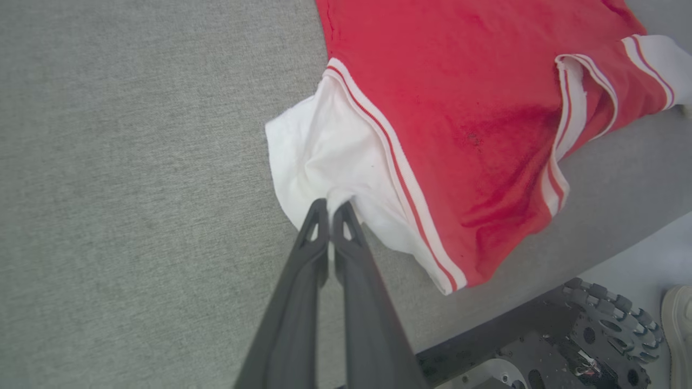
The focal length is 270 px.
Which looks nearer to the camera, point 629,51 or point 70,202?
point 70,202

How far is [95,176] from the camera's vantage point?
0.144 meters

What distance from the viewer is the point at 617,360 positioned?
0.390m

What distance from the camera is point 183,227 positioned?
14.9 cm

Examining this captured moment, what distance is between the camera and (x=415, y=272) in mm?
177

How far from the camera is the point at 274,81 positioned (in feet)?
0.570

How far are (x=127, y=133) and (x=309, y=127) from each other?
10.7 centimetres

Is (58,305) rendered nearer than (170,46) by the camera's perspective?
Yes

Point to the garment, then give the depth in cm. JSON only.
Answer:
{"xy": [459, 92], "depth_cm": 19.3}

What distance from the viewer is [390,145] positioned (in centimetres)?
17.3

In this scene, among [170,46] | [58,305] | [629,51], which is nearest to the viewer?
[58,305]

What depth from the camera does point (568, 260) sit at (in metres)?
0.214

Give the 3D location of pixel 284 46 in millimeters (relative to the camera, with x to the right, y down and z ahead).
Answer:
(-42, -97, 181)

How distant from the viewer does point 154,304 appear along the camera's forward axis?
0.141 m

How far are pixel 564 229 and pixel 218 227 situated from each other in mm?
259

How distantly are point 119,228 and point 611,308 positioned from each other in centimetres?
62.9

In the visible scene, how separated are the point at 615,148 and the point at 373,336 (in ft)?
0.981

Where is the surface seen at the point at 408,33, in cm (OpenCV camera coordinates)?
(4.8, -11.7, 19.8)
